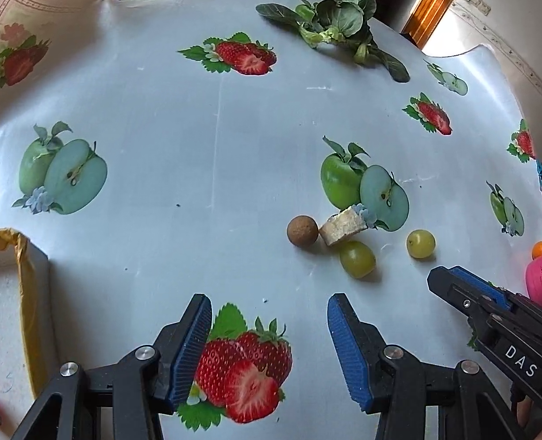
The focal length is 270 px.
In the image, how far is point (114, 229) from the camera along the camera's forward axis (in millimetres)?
162

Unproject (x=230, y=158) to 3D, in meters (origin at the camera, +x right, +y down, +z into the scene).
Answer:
(-0.030, -0.046, 0.198)

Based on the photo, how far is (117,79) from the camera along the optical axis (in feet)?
0.62

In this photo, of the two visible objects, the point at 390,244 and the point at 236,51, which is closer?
the point at 390,244

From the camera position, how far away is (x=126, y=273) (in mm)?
153

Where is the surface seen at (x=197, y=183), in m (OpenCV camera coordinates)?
(-0.051, -0.026, 0.187)

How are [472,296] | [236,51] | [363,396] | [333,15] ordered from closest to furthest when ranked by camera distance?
[363,396]
[472,296]
[236,51]
[333,15]

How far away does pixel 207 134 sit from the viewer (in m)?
0.20

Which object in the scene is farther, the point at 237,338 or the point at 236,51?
the point at 236,51

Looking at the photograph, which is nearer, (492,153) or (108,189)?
(108,189)

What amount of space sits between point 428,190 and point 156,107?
0.27 meters

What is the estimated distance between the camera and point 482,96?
351mm

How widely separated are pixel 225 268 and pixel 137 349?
99 millimetres

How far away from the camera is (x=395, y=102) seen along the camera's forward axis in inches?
11.25

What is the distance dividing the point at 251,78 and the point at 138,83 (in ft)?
0.33

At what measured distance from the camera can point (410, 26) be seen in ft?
4.89

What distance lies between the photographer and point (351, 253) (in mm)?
179

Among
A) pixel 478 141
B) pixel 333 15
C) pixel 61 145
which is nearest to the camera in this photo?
pixel 61 145

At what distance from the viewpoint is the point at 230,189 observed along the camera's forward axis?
0.627 feet

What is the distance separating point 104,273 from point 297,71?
24.9 centimetres

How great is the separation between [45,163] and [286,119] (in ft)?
0.68

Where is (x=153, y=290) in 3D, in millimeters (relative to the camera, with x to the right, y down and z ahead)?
(-73, 43, 153)
